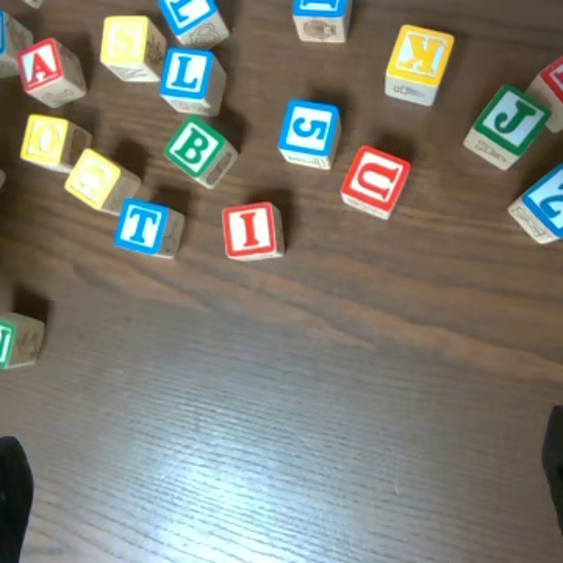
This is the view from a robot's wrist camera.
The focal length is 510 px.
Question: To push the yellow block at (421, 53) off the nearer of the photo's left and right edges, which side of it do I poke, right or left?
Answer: Left.

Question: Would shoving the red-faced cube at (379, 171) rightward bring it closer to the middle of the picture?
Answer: No.

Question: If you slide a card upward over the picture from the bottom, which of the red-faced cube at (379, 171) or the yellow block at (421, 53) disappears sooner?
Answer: The red-faced cube.

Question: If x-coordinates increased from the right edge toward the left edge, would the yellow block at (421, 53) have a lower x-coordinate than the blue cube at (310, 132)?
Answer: Yes.

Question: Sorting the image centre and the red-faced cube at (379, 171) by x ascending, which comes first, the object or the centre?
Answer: The centre.

